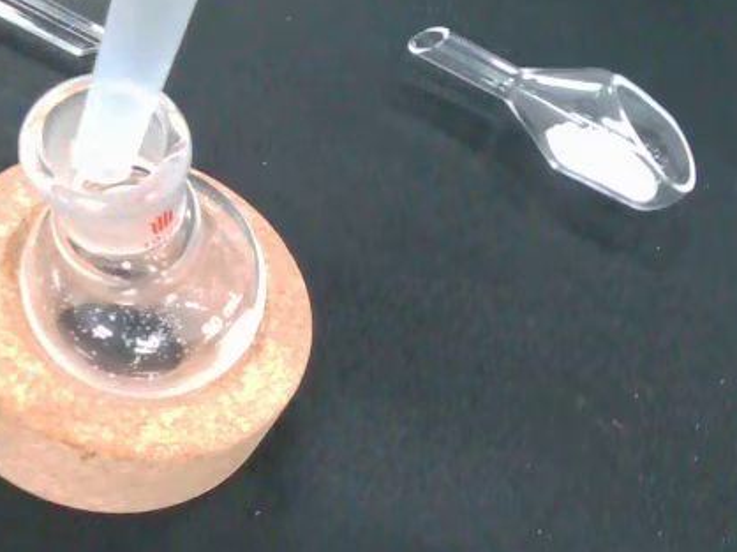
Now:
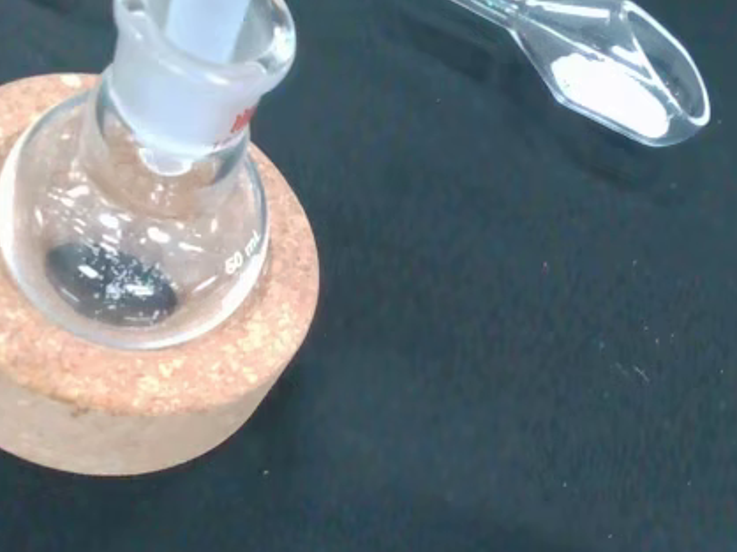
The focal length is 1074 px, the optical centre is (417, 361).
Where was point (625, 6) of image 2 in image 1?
[614, 80]
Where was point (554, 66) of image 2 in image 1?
[548, 134]
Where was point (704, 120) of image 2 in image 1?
[689, 187]
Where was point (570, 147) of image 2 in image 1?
[560, 211]
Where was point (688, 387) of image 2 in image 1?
[664, 440]
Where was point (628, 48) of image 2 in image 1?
[616, 119]
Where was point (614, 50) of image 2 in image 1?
[603, 120]
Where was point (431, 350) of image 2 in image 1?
[418, 401]
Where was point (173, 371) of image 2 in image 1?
[174, 420]
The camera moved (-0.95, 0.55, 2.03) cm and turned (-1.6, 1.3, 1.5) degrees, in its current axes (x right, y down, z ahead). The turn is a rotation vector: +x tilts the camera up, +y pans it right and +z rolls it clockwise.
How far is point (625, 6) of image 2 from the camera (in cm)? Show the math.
In image 1: (614, 80)
Lens distortion: small
With the camera's turn undone = (614, 80) rotated by (1.6, -1.3, -1.5) degrees = (583, 44)
Parallax in x = 583 - 625 = -42 px
Pixels from centre = 583 - 417 = 166 px
Depth = (focal length * move right - pixels from centre * move ahead) / parallax = (1074 * (-0.95) - 166 * 2.03) / (-42) = (-1020.3 - 336.98) / (-42) = -1357.28 / (-42) = 32.3 cm
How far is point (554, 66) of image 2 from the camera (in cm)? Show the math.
In image 1: (548, 134)
Lens distortion: small
With the camera's turn undone = (548, 134) rotated by (1.6, -1.3, -1.5) degrees = (518, 100)
Parallax in x = 518 - 554 = -36 px
Pixels from centre = 518 - 417 = 101 px
Depth = (focal length * move right - pixels from centre * move ahead) / parallax = (1074 * (-0.95) - 101 * 2.03) / (-36) = (-1020.3 - 205.03) / (-36) = -1225.33 / (-36) = 34.0 cm
